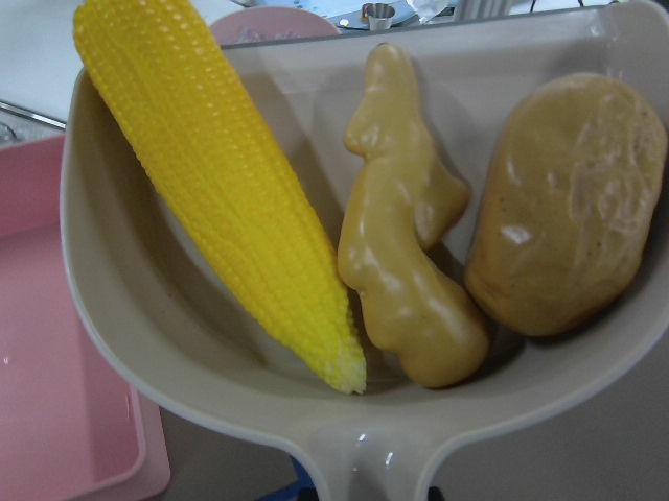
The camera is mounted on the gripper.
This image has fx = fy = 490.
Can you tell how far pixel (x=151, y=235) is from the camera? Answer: About 19.8 cm
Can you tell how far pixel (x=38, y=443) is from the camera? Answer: About 38.2 cm
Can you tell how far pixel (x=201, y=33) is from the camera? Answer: About 18.2 cm
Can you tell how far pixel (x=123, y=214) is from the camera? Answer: About 19.1 cm
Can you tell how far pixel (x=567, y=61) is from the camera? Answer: About 19.4 cm
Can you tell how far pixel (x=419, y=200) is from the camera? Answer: About 17.3 cm
